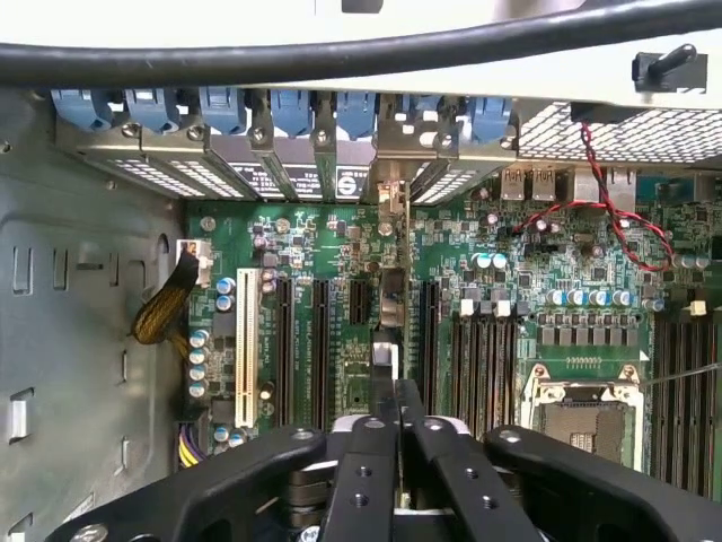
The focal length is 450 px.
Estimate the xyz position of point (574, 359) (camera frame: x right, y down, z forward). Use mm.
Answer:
(127, 50, 262)

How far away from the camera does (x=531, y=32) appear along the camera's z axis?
96mm

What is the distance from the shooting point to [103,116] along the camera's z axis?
0.429 feet

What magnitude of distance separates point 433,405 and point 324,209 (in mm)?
128

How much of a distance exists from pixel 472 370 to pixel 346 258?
97 millimetres

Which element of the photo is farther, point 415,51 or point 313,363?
point 313,363

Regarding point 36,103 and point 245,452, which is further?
point 36,103

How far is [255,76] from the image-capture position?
3.90 inches

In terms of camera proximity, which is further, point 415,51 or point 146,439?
point 146,439

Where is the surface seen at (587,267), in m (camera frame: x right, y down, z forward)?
(0.135, -0.005, 0.262)

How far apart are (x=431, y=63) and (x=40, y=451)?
159 millimetres

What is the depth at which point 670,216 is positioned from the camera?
0.27 meters

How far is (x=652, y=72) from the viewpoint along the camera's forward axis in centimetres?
10.8

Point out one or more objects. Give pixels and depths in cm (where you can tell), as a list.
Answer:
- green motherboard (337, 248): 25.5 cm
- gpu (384, 355)

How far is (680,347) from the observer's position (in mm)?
263

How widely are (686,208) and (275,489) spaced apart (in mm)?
289

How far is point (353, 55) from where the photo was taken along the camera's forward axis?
0.320 ft

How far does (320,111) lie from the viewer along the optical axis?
0.14 m
